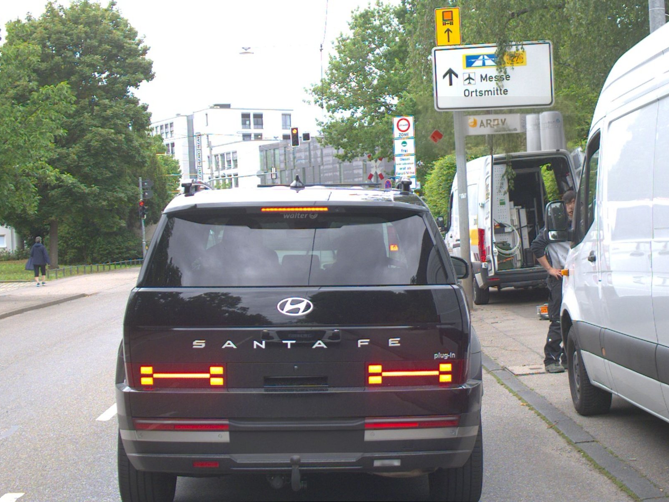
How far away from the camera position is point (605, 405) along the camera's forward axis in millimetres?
10534

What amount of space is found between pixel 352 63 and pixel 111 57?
11.0m

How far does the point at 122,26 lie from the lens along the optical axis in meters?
60.2

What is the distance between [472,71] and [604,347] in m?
14.9

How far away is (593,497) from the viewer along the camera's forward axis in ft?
26.4

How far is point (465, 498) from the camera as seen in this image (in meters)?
7.46

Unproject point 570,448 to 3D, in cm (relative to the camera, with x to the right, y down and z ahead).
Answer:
(161, 134, 976)

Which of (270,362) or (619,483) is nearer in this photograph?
(270,362)

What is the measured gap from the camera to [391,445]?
6696 mm

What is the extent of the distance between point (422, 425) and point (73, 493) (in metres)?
2.53

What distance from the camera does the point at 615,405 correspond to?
10507 mm

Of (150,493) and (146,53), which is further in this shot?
(146,53)

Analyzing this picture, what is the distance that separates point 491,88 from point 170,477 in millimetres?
17991

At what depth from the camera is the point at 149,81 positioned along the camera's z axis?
60038 mm

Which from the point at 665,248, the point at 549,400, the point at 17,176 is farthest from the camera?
the point at 17,176

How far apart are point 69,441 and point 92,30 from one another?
50.9m

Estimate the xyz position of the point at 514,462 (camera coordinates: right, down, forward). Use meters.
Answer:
(1.16, 1.35, 9.21)

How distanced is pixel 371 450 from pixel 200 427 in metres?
0.82

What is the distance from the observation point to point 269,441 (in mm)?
6697

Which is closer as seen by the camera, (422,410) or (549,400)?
(422,410)

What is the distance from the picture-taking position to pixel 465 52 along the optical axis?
24.0m

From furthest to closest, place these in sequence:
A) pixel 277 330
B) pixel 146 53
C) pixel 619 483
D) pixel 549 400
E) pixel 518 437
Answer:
pixel 146 53 → pixel 549 400 → pixel 518 437 → pixel 619 483 → pixel 277 330

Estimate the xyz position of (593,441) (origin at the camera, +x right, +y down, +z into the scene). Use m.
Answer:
(1.78, 1.30, 9.81)
